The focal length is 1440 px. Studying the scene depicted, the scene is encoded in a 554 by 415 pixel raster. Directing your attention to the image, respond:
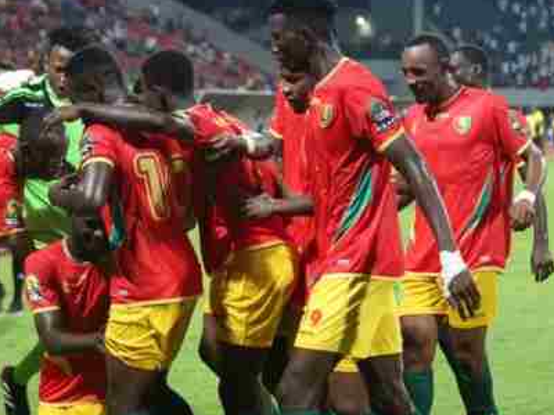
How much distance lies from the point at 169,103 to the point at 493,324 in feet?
24.7

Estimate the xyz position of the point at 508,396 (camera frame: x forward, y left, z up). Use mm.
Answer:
(8978, -1425, -1164)

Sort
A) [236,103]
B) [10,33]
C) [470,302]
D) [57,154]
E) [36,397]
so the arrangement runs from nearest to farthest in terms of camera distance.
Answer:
[470,302], [57,154], [36,397], [236,103], [10,33]

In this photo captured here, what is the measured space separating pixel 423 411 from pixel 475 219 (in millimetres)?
1010

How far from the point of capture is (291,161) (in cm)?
579

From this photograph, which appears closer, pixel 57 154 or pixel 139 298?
pixel 139 298

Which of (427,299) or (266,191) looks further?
(427,299)

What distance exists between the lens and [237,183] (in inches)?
219

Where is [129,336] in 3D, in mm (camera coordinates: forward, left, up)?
(5190, 533, -469)

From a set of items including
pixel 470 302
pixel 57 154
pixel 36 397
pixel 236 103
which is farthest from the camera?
pixel 236 103

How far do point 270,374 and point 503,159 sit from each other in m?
1.82

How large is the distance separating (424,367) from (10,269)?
10.8m

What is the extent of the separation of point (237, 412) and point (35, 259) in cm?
103

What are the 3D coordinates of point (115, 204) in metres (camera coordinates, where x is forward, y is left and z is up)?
(5.15, 0.58, 0.01)

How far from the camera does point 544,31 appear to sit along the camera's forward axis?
72.9 meters

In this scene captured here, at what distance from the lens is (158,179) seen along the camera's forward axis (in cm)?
514

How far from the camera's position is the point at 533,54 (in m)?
71.4

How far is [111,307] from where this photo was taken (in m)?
5.28

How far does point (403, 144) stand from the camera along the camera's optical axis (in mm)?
5192

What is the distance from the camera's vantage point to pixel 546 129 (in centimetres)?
6535

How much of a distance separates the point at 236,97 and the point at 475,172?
2843 centimetres

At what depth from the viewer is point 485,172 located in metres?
7.19
